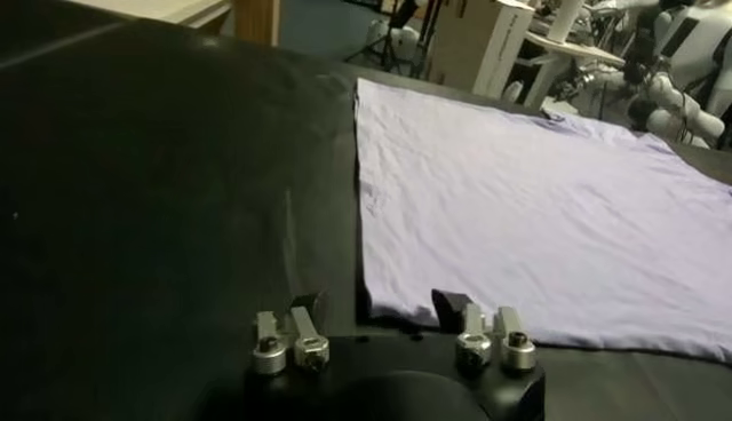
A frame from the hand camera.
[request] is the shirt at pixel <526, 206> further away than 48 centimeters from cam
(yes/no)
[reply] No.
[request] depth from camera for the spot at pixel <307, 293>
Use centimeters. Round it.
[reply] 23 centimeters.
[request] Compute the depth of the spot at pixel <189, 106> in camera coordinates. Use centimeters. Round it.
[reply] 39 centimeters.
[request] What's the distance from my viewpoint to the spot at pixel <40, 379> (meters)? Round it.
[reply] 0.16 meters.
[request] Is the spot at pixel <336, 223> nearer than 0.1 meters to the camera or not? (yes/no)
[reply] No.
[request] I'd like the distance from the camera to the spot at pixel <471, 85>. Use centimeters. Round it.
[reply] 134 centimeters.
